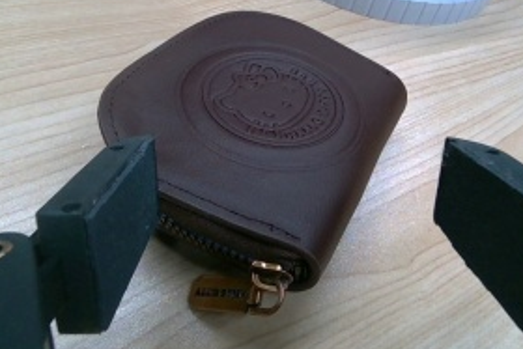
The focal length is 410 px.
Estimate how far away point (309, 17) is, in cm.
23.1
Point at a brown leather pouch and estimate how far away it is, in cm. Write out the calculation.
Position in the image: (268, 109)
Edge pixels: (124, 72), (359, 199)
Size in the image = √((359 - 124)² + (199 - 72)²) = 267 px
True size ≈ 8.6 cm
Depth = focal length · true size / size in the image = 410 · 8.6 / 267 = 13.2 cm
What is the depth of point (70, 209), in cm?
6.5
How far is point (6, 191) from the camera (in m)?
0.134
